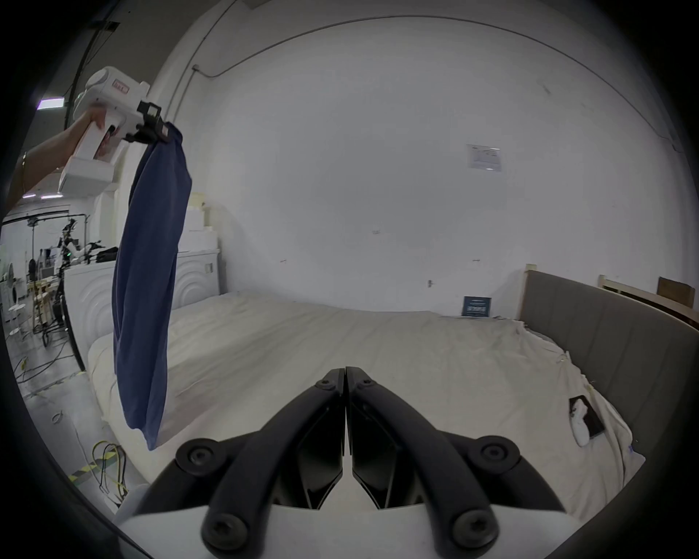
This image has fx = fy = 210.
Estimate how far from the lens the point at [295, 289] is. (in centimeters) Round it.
131 centimeters.
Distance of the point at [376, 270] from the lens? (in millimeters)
1131 millimeters.
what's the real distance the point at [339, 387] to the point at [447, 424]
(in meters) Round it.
0.41 meters.
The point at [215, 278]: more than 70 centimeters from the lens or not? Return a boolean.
True
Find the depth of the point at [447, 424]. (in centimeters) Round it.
33 centimeters.
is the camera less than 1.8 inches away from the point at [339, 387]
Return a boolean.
False
